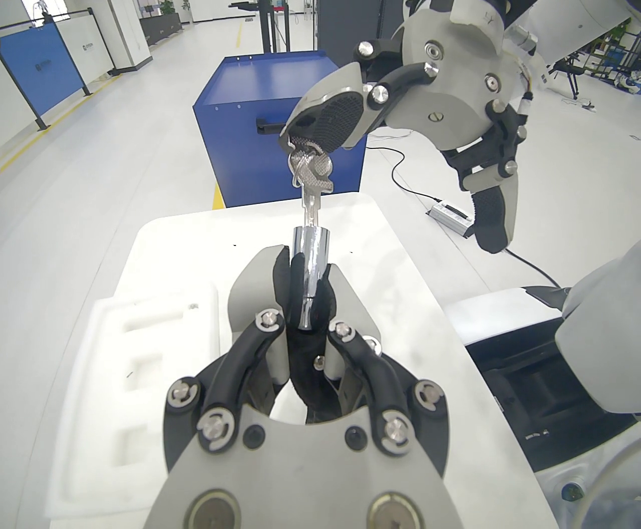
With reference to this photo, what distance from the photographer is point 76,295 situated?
3.875 feet

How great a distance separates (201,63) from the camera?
4.415 m

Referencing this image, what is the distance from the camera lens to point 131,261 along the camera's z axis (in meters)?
0.509

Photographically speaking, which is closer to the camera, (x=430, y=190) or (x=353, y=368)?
(x=353, y=368)

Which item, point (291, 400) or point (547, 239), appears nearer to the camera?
point (291, 400)

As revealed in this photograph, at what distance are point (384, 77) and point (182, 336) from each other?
0.398 meters

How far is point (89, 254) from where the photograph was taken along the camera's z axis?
1362 millimetres

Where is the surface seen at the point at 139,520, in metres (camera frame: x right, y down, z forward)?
(-0.190, 0.286, 0.240)

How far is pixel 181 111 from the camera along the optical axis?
111.72 inches

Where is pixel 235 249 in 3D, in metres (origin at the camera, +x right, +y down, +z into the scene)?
(-0.158, -0.043, 0.528)

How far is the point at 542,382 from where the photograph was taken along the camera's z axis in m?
0.596

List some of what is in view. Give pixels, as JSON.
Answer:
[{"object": "chrome cable lock", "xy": [311, 245]}]

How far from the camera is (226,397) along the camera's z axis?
0.066 metres

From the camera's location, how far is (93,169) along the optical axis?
202.0cm

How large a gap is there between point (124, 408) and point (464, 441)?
0.445m

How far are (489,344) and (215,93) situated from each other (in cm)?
100.2

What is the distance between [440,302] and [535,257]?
71.7 cm
